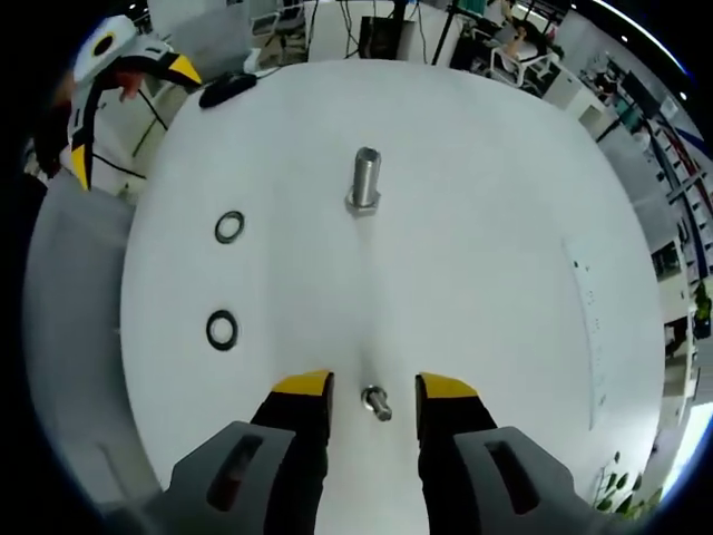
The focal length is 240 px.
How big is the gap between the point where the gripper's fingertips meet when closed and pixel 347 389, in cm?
5.5

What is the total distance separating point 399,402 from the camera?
6.63 inches

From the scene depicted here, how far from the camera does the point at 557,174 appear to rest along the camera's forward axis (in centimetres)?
28.6

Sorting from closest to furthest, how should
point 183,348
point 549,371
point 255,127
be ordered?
point 183,348 < point 549,371 < point 255,127

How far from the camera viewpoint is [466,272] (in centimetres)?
20.8

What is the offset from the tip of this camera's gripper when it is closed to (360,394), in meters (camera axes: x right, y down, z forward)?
(-0.008, 0.033, 0.043)

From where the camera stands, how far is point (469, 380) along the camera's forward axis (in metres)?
0.178

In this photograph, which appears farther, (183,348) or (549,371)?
(549,371)

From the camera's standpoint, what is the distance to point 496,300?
203mm

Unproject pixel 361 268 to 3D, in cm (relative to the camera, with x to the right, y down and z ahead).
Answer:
(-0.3, -0.4, 19.9)

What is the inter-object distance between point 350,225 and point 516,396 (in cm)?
23.4

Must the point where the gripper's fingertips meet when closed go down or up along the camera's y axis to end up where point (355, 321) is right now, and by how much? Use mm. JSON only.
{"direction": "up", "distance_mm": 23}

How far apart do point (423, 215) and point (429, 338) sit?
0.379ft

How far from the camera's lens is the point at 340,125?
25.2cm

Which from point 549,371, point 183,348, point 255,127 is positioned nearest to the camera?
point 183,348

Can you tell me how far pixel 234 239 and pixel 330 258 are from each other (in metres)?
0.094

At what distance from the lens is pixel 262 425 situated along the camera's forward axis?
0.062m

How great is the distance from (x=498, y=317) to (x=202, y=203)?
12.83 inches

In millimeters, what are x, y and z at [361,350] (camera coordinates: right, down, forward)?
(-3, 61, 179)

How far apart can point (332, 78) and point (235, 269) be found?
13.45 inches

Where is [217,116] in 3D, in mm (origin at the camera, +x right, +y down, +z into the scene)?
(-226, -240, 250)

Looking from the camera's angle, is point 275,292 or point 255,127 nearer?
point 275,292

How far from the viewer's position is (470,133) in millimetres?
277

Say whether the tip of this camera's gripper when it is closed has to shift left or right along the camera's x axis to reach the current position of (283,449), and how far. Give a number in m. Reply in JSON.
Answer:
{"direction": "left", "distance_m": 0.027}

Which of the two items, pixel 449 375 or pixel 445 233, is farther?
pixel 445 233

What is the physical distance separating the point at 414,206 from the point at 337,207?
2.99 inches

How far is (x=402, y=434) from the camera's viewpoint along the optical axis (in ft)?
0.526
